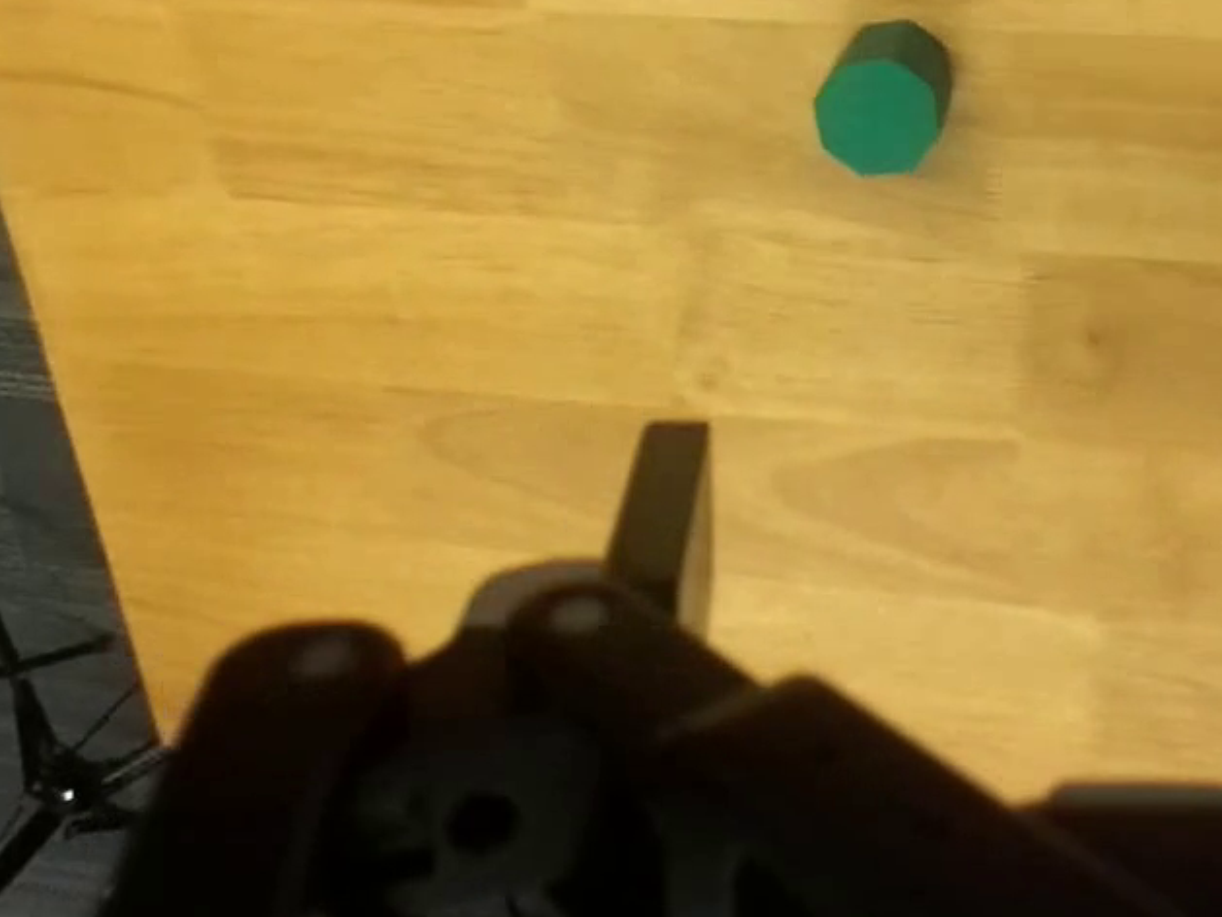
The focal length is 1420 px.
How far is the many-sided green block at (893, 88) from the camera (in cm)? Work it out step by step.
Real span ~ 4.9 cm
Endpoints: (844, 164), (930, 34)
Apparent span = sqrt((930 - 844)**2 + (164 - 34)**2) = 156 px
Depth = focal length * real span / apparent span = 1420 * 4.9 / 156 = 44.6 cm
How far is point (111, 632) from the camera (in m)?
1.755
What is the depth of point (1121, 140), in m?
0.460
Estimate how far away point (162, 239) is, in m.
0.545
